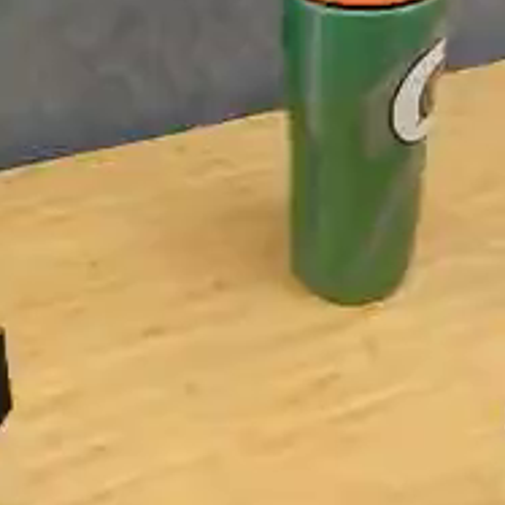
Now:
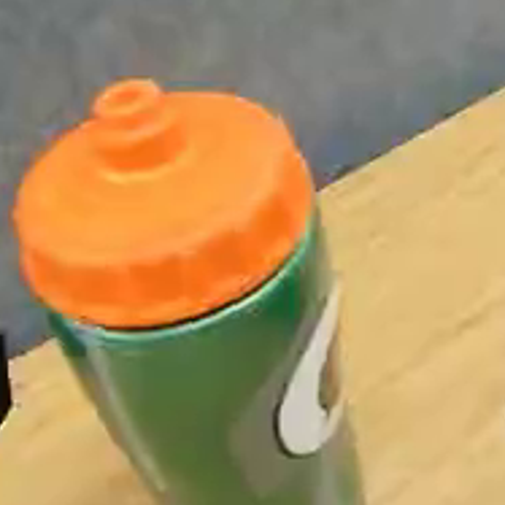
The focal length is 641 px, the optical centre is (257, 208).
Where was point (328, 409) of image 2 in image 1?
[422, 116]
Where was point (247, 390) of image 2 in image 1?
[384, 67]
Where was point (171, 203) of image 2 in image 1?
out of view
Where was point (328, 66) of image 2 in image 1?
out of view
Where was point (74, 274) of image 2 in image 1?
out of view
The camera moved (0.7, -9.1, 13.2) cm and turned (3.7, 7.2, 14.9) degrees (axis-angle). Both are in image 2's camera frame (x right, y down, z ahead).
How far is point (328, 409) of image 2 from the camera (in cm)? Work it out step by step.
Same point in image 1: (422, 116)
Lens distortion: small
Without the rotation = (422, 116) rotated by (-3.7, -7.2, -14.9) degrees = (315, 131)
Shift in y = 131 - 409 = -278 px
Pixels from centre = 131 - 208 = -77 px
Depth = (focal length * move down - pixels from centre * move ahead) / shift = (641 * (-9.1) - (-77) * 13.2) / (-278) = (-5833.1 - (-1016.4)) / (-278) = -4816.7 / (-278) = 17.3 cm
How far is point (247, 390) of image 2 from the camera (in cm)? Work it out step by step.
Same point in image 1: (384, 67)
Lens distortion: small
Without the rotation = (384, 67) rotated by (-3.7, -7.2, -14.9) degrees = (268, 94)
Shift in y = 94 - 390 = -296 px
Pixels from centre = 94 - 208 = -114 px
Depth = (focal length * move down - pixels from centre * move ahead) / shift = (641 * (-9.1) - (-114) * 13.2) / (-296) = (-5833.1 - (-1504.8)) / (-296) = -4328.3 / (-296) = 14.6 cm
